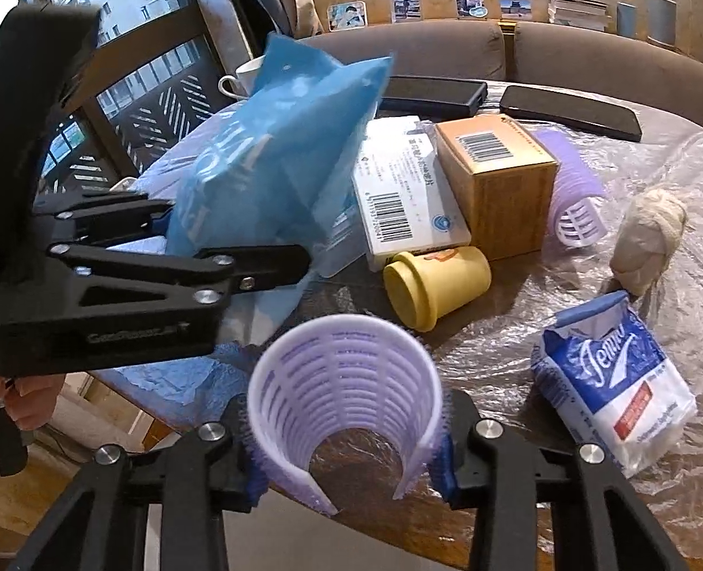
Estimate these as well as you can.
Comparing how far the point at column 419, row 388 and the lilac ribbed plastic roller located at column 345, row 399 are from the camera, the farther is the lilac ribbed plastic roller located at column 345, row 399.
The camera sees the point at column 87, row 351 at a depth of 3.1 inches.
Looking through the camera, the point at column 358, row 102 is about 4.5 inches away.
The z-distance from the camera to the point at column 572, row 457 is 2.5 inches.
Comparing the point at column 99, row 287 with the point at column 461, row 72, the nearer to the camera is the point at column 99, row 287.
